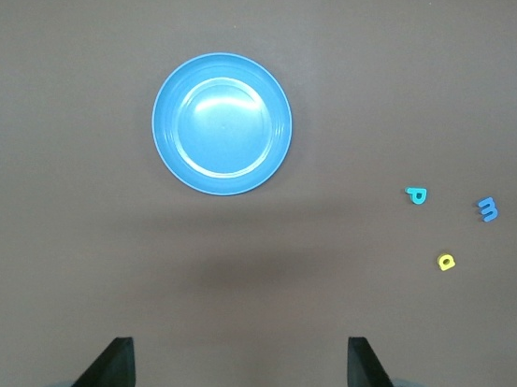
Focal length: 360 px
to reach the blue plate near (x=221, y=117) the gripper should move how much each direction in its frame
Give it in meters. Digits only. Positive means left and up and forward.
0.054, 0.162, 0.381
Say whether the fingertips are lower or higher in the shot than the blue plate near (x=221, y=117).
lower
